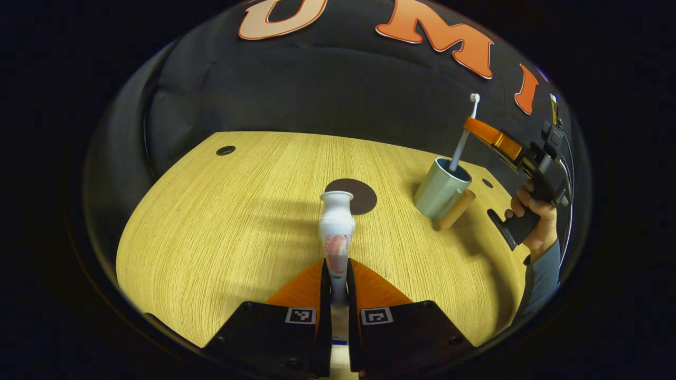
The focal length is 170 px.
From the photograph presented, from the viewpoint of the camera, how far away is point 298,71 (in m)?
0.36

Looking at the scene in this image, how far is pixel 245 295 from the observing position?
0.14 m

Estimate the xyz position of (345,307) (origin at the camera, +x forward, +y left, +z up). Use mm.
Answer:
(95, -5, -94)

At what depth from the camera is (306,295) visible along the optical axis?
0.09 meters

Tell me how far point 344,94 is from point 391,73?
6.63 inches

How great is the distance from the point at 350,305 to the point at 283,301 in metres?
0.04

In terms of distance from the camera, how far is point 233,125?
483mm

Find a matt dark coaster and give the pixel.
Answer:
(359, 194)

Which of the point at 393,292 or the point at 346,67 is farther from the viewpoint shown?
the point at 346,67

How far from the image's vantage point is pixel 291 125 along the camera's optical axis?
50.6 cm

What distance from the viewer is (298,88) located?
0.41m

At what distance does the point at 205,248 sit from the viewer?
178mm

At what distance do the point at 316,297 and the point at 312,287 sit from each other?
1.4 centimetres

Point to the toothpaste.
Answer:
(336, 237)

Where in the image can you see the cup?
(441, 188)

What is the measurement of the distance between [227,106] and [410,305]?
697 millimetres

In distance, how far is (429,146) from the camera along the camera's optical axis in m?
0.56

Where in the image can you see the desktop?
(222, 221)

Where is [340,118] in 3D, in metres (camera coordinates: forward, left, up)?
(0.490, -0.008, 0.271)
